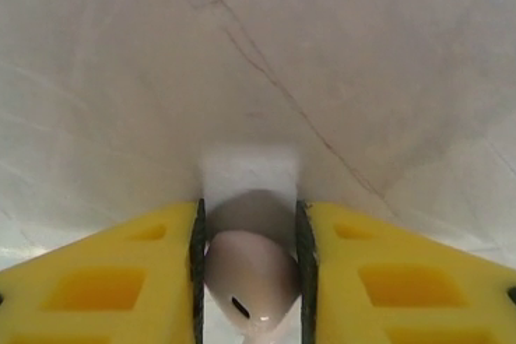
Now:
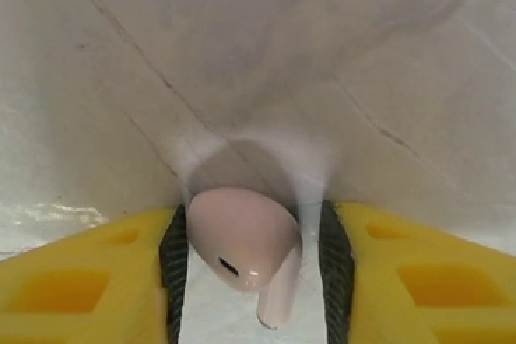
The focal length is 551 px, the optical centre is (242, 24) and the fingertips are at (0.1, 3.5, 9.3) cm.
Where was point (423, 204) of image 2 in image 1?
out of view
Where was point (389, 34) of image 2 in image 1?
out of view
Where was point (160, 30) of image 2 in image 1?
[325, 98]
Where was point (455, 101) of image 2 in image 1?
out of view
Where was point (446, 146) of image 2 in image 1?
out of view
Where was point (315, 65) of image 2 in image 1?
[465, 124]
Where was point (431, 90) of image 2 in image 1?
out of view
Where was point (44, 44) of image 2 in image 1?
[220, 114]
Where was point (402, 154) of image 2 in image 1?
out of view
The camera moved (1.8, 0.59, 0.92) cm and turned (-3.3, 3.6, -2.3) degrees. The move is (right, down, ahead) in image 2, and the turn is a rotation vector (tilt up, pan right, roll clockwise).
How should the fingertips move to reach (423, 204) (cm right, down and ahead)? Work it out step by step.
In image 1: out of view, so can't triangulate
Depth by eye ≈ 9.0 cm
Right of the camera = (x − centre x) × depth / focal length = (423 − 242) × 9.0 / 551 = 3.0 cm
Down from the camera = (y − centre y) × depth / focal length = (204 − 24) × 9.0 / 551 = 2.9 cm
Offset = (right, down, depth) − fingertips = (3.0, 2.9, 9.0) − (0.1, 3.5, 9.3) = (2.9, -0.6, -0.3) cm
Between the fingers? maybe
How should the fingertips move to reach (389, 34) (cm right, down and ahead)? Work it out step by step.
In image 1: out of view, so can't triangulate
Depth by eye ≈ 7.5 cm
Right of the camera = (x − centre x) × depth / focal length = (389 − 242) × 7.5 / 551 = 2.0 cm
Down from the camera = (y − centre y) × depth / focal length = (34 − 24) × 7.5 / 551 = 0.1 cm
Offset = (right, down, depth) − fingertips = (2.0, 0.1, 7.5) − (0.1, 3.5, 9.3) = (1.9, -3.4, -1.8) cm
Between the fingers? no
